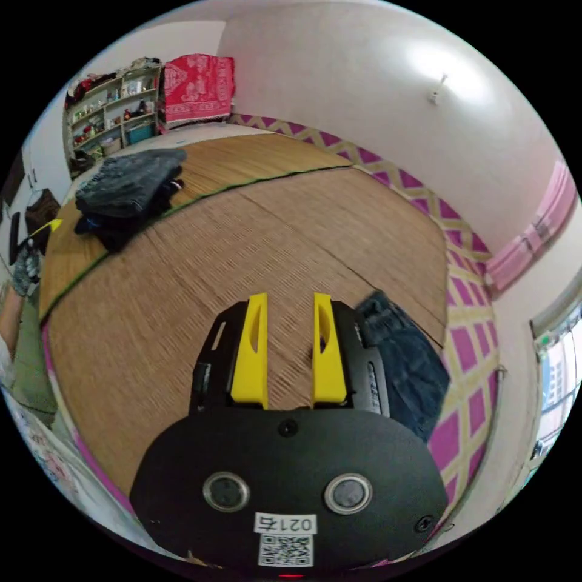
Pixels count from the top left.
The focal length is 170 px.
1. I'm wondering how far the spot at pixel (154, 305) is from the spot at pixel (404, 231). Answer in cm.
100.9cm.
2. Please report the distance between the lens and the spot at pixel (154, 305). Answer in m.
0.278m.
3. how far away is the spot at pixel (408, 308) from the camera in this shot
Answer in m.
0.447m.
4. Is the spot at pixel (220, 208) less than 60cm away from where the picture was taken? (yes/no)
Yes.
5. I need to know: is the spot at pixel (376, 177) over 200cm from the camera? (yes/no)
No.
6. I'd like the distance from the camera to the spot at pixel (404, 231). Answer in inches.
28.5in.
